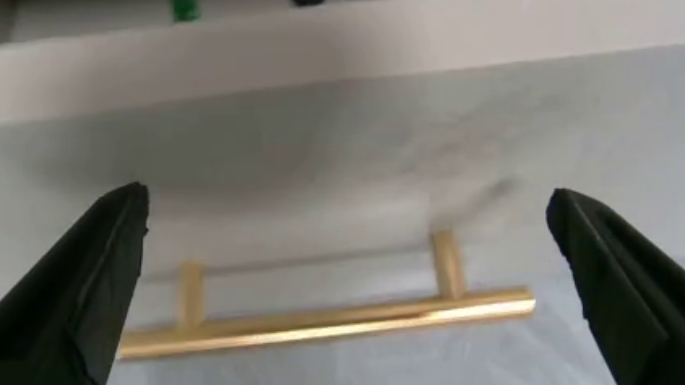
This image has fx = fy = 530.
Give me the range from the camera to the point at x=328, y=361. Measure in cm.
65.0 cm
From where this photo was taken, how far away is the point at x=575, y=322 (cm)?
64.3 cm
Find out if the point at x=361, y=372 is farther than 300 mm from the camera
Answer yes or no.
Yes
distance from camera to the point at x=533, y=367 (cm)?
63.5 cm
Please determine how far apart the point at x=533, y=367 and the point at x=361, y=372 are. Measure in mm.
205 mm
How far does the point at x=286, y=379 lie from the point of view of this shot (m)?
0.646 m
